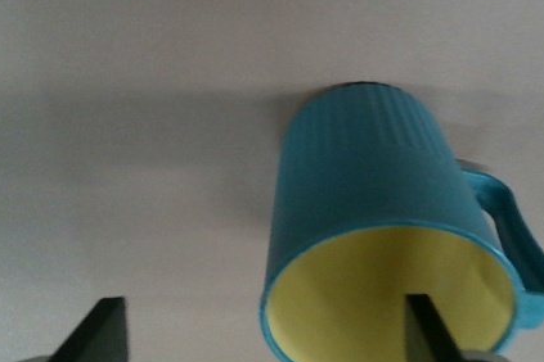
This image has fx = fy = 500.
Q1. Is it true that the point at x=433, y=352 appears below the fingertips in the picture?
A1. Yes.

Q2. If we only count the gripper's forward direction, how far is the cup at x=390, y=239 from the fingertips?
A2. The fingertips would come level with the cup at x=390, y=239 after a forward move of 5.9 centimeters.

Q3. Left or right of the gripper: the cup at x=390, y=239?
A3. To reach the cup at x=390, y=239, the hand has to go right.

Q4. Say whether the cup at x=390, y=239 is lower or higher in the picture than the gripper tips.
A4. The cup at x=390, y=239 is higher in the picture.

